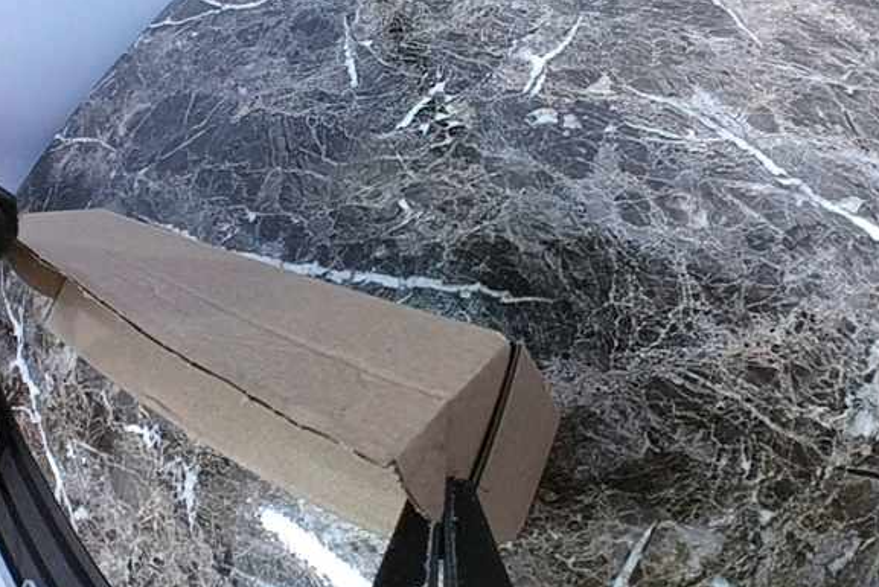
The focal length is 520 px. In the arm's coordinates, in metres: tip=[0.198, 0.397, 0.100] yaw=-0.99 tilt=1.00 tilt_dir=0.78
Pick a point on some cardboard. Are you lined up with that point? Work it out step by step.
Cardboard: at (342, 392)
Going straight down, the gripper lands at: (518, 506)
Offset right in the image ≈ -0.012 m
Offset up in the image ≈ 0.018 m
Image right, in the arm's axes = (cos(yaw), sin(yaw)) = (cos(-0.99), sin(-0.99)) = (0.549, -0.836)
Image up, in the arm's axes = (-sin(yaw), cos(yaw)) = (0.836, 0.549)
Move = offset right × image right + offset up × image up = -0.012 × (0.549, -0.836) + 0.018 × (0.836, 0.549) = (0.008, 0.020) m
New position = tip + move = (0.198, 0.397) + (0.008, 0.020) = (0.206, 0.417) m
Distance to move = √(0.008² + 0.020²) = 0.022 m
Lined up (within 0.02 m)? 0.022 ≥ 0.02, so no
